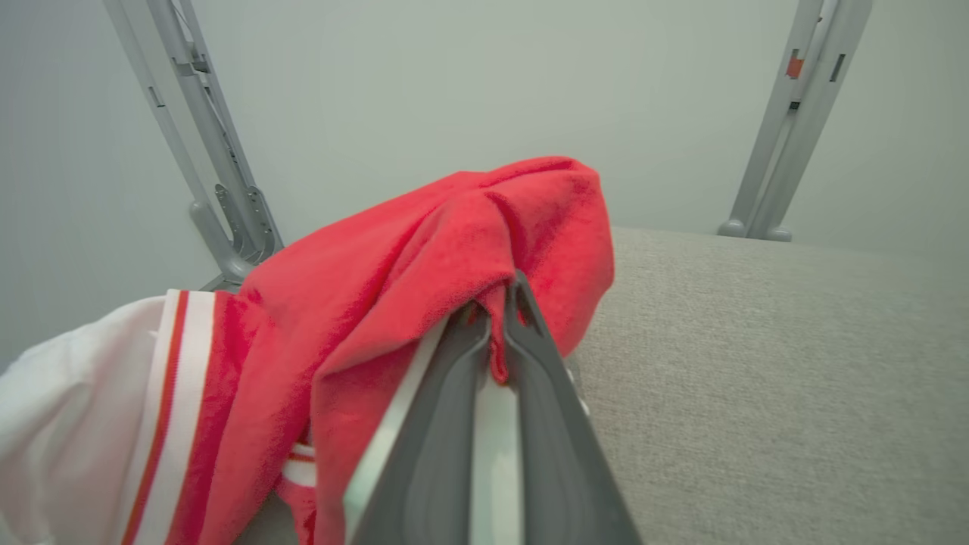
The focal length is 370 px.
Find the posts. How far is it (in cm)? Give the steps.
Position in the image: (204, 143)
Opposite edges: (167, 143), (231, 117)
Apparent size = sqrt((231 - 167)^2 + (143 - 117)^2) = 69 px
Actual size ≈ 13.4 cm
Distance from the camera = focal length * actual size / apparent size = 370 * 13.4 / 69 = 71.9 cm
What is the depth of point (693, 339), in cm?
22.8
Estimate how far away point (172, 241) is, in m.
0.702
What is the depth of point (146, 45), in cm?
59.1
